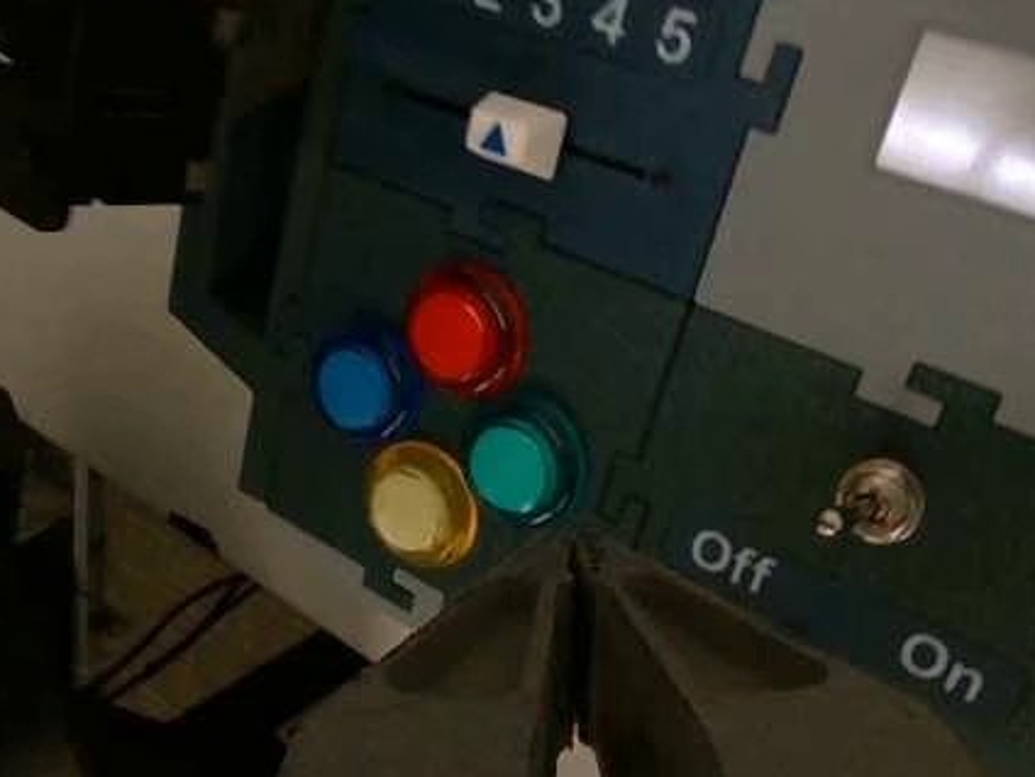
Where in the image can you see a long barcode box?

No long barcode box visible

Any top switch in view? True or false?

True

